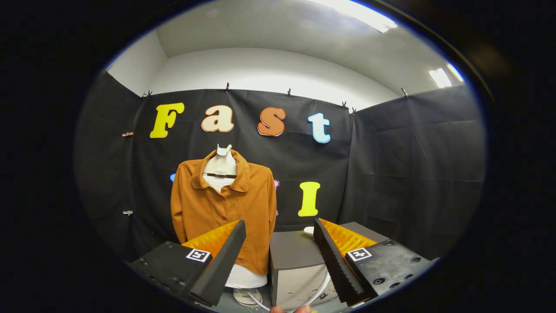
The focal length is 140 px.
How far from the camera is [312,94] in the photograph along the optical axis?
1228 millimetres

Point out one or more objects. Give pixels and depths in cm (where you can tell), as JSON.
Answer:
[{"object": "grey box", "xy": [293, 252], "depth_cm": 48.1}, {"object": "white mannequin torso", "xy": [220, 166], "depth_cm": 53.7}, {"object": "orange-brown buttoned shirt", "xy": [226, 204], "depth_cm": 48.5}, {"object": "thin white hose", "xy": [320, 289]}]

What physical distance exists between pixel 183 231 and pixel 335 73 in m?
2.173

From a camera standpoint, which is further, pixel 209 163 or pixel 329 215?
pixel 329 215

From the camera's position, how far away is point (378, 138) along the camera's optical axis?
1.037 meters

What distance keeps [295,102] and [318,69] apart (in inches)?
30.33

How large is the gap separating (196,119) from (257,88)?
601 mm

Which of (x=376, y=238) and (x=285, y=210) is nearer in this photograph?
(x=376, y=238)

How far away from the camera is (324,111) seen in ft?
3.988

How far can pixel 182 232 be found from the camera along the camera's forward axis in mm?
442

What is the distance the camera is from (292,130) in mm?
1101

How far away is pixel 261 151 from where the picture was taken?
100.5 centimetres

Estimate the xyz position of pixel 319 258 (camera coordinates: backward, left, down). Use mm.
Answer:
(-415, -148, 431)

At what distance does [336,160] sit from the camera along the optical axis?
47.47 inches

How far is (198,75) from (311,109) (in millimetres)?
1173

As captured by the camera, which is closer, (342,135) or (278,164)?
(278,164)

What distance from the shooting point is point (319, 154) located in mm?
1160

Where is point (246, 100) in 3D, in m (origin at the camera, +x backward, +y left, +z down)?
(-1.011, 0.274, -0.565)
